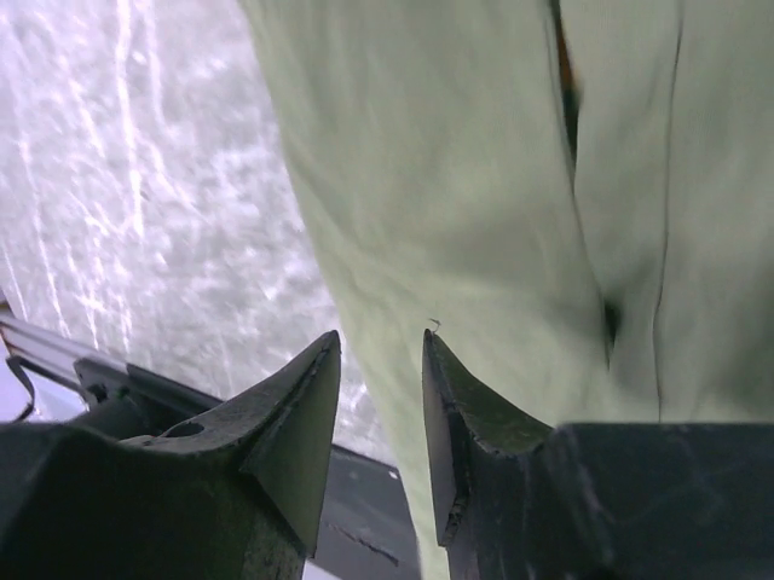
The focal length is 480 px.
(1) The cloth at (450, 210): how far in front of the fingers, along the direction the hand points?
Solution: 5.8cm.
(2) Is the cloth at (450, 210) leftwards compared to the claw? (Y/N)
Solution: N.
